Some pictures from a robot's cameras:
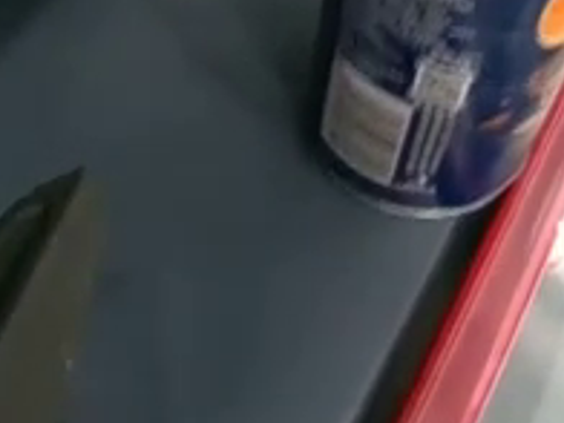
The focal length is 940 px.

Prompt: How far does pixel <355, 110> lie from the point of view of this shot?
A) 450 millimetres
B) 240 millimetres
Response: B)

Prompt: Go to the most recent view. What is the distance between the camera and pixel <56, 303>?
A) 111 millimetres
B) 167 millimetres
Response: A)

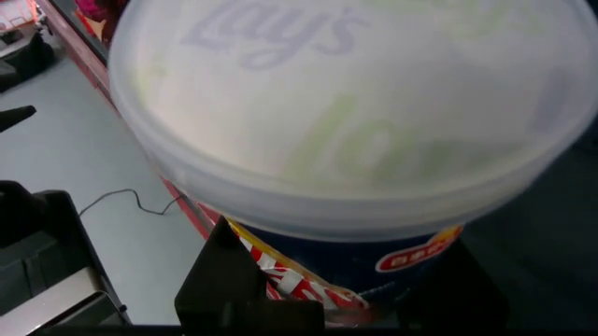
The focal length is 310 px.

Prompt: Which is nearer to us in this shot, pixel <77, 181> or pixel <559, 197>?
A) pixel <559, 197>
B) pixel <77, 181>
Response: A)

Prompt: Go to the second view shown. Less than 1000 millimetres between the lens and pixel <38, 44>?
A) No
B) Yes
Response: A)

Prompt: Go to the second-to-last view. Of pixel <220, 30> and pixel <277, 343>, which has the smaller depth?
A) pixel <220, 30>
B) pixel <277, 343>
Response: B)

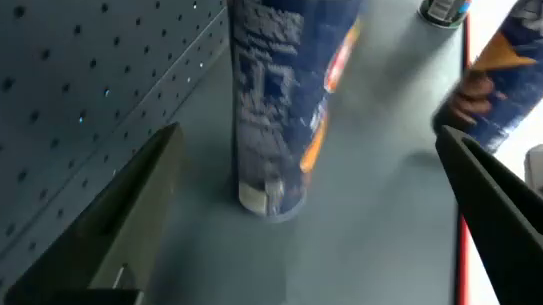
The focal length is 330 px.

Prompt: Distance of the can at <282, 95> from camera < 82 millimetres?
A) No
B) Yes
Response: A)

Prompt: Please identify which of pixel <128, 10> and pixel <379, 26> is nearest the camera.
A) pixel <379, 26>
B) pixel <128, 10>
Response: B)

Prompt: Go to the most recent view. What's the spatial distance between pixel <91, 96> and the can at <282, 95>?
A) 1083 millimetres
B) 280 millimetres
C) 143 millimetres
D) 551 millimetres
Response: C)

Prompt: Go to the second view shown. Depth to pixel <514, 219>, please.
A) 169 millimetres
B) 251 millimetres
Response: B)

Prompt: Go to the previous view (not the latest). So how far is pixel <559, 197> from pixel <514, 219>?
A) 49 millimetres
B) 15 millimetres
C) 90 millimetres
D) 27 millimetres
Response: A)

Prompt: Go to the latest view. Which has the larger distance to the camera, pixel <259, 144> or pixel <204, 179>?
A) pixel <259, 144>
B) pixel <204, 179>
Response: B)

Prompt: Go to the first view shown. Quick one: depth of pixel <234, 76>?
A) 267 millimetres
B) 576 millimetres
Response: A)

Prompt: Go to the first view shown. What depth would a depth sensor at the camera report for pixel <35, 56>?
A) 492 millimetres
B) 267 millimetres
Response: B)

